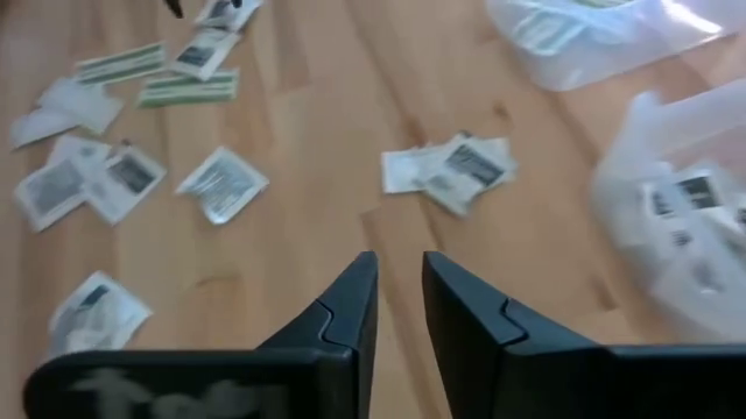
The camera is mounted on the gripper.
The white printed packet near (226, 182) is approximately 5 cm in width.
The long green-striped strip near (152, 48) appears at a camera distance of 36 cm.
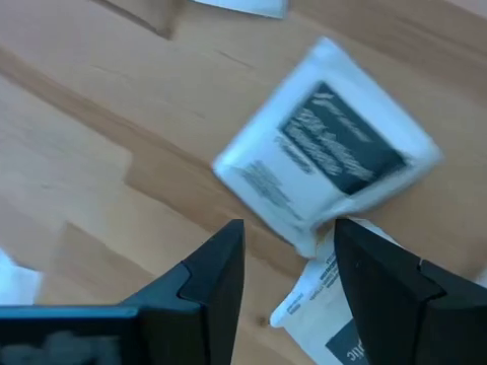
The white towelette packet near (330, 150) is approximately 6 cm in width.
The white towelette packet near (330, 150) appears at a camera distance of 10 cm.
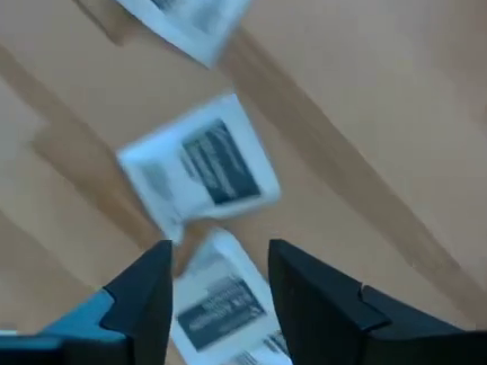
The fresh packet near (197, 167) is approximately 6 cm in width.
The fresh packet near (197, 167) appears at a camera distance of 16 cm.
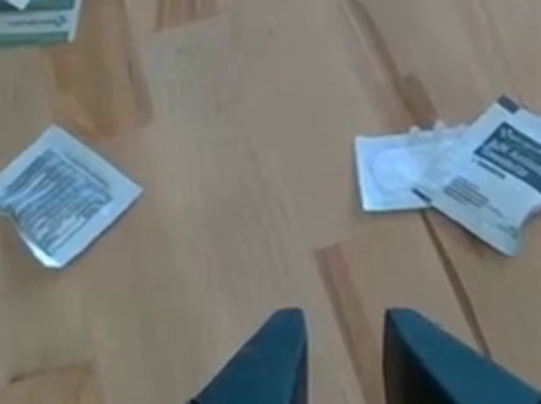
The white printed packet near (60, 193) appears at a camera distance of 29 cm.
